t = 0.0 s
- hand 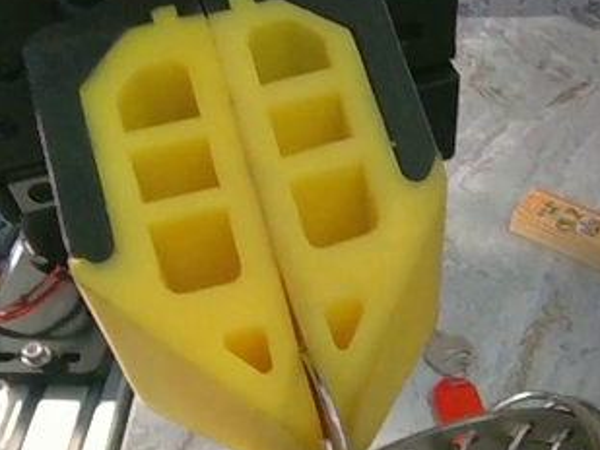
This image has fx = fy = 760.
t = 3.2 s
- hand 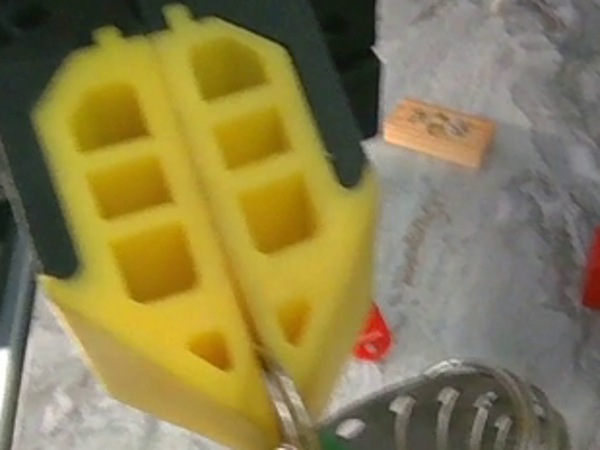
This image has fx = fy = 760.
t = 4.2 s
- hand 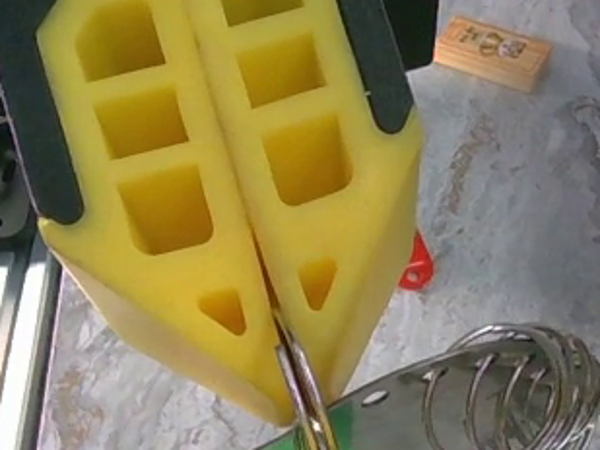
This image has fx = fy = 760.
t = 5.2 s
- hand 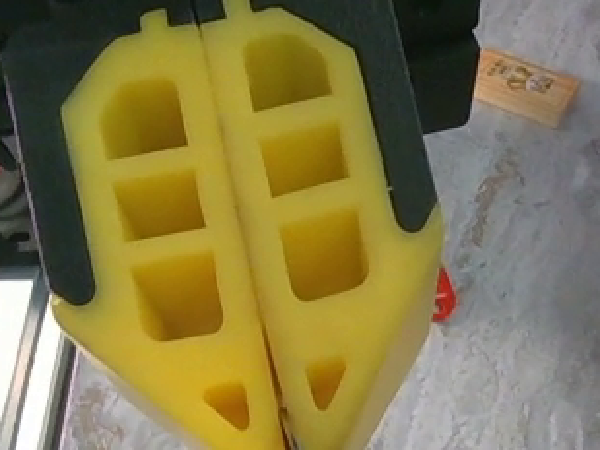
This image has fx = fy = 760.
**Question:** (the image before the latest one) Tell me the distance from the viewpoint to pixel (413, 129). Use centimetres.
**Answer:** Approximately 10.1 cm.

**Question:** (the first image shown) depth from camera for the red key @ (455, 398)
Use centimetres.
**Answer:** Approximately 35.6 cm.

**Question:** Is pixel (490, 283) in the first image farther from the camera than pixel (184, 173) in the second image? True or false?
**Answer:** True.

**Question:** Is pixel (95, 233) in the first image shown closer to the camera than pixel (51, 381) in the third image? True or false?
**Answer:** True.

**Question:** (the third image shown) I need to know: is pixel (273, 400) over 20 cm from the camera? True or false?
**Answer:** False.

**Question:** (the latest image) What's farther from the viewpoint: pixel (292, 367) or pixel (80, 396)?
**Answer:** Pixel (80, 396).

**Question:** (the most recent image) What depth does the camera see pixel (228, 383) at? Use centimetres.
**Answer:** Approximately 9.3 cm.

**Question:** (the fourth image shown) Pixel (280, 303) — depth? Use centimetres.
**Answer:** Approximately 9.4 cm.

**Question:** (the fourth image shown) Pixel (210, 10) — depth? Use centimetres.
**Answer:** Approximately 10.1 cm.

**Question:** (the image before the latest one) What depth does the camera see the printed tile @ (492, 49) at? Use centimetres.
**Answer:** Approximately 42.2 cm.

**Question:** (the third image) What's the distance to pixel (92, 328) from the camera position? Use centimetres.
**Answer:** Approximately 34.4 cm.

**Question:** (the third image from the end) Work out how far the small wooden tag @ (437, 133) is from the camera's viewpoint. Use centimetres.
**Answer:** Approximately 44.5 cm.

